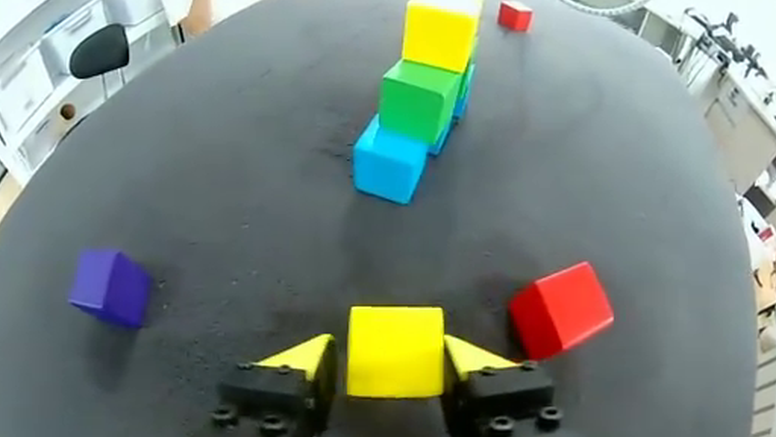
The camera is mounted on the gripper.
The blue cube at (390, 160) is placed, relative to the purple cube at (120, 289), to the right in this shot.
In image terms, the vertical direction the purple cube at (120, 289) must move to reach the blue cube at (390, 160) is up.
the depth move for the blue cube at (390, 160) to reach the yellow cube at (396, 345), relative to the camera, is closer
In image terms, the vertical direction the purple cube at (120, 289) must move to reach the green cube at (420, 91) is up.
